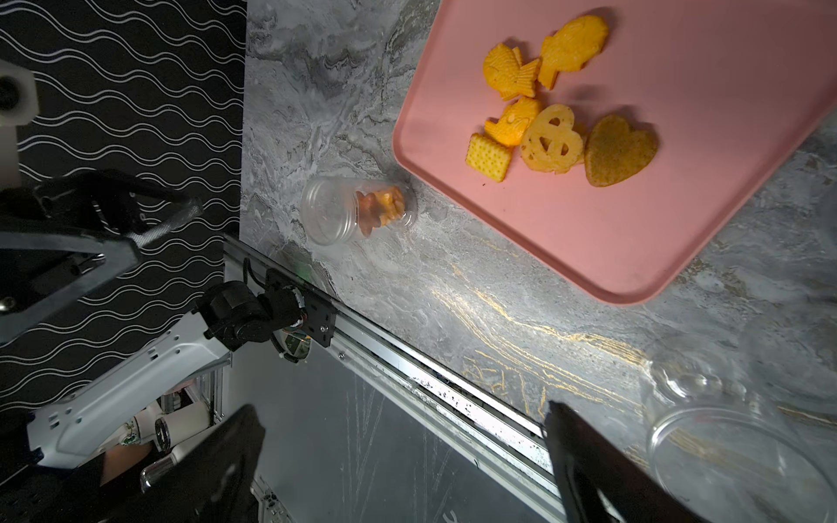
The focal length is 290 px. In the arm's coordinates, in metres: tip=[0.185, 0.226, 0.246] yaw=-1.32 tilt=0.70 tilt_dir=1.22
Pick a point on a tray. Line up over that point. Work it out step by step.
Tray: at (679, 181)
Going straight down, the gripper lands at: (546, 293)
Offset right in the image ~ 0.092 m
Offset up in the image ~ 0.093 m
Image right, in the arm's axes = (cos(yaw), sin(yaw)) = (cos(-1.32), sin(-1.32)) = (0.248, -0.969)
Image up, in the arm's axes = (-sin(yaw), cos(yaw)) = (0.969, 0.248)
Move = offset right * image right + offset up * image up = 0.092 * (0.248, -0.969) + 0.093 * (0.969, 0.248) = (0.113, -0.066) m
Target = tip + move = (0.185, 0.226) + (0.113, -0.066) = (0.298, 0.160) m
Distance to move = sqrt(0.113**2 + (-0.066)**2) = 0.131 m
Lined up to begin with (within 0.02 m)? 0.131 >= 0.02, so no
